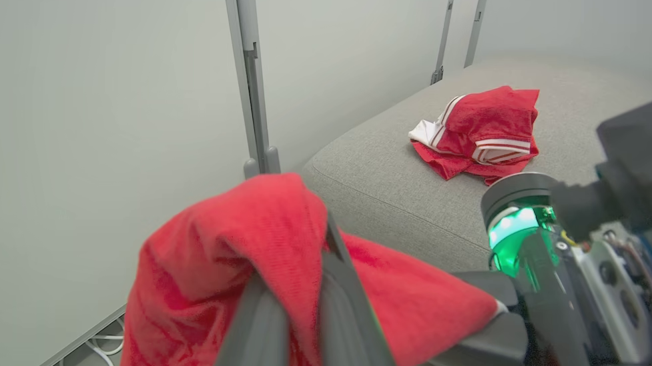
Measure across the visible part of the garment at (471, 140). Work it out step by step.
Actual size ≈ 16.3 cm
Edges: (417, 152), (532, 127)
Apparent size = sqrt((532 - 417)^2 + (152 - 127)^2) = 118 px
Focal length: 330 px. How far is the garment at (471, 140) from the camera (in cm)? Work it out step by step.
Distance from the camera = focal length * actual size / apparent size = 330 * 16.3 / 118 = 45.6 cm
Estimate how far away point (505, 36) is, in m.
1.271
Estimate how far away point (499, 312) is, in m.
0.118
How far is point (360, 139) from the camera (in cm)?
62.8
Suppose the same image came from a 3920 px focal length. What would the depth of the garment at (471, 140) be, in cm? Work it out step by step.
Distance from the camera = focal length * actual size / apparent size = 3920 * 16.3 / 118 = 541.5 cm
